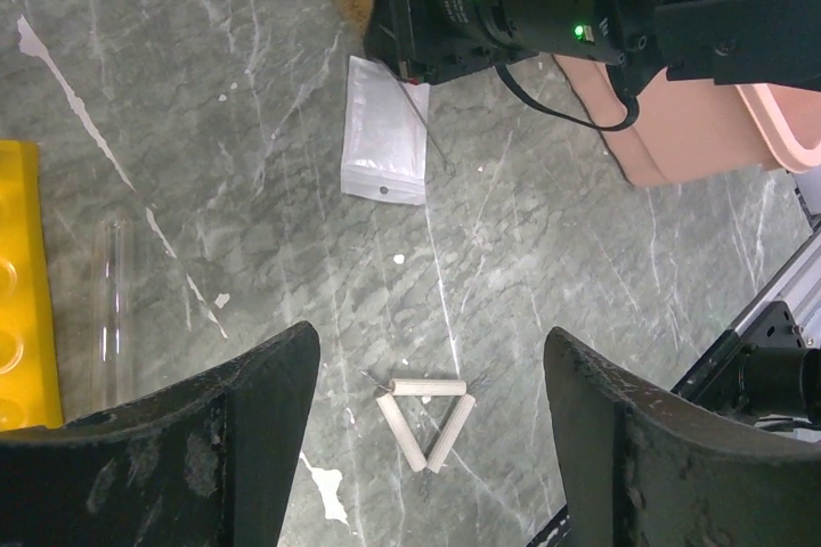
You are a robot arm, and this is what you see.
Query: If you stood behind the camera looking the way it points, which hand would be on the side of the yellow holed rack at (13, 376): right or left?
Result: Left.
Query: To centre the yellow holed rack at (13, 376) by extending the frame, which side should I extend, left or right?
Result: Left.
